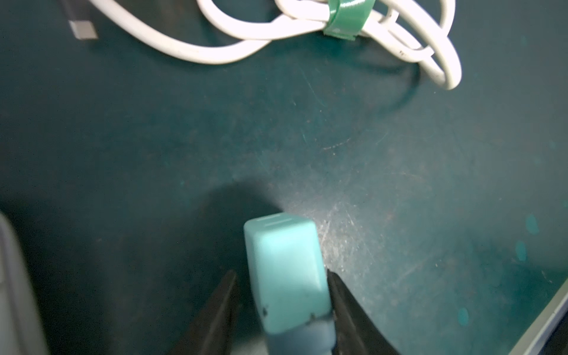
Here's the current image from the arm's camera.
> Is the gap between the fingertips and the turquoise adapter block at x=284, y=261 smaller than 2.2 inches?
yes
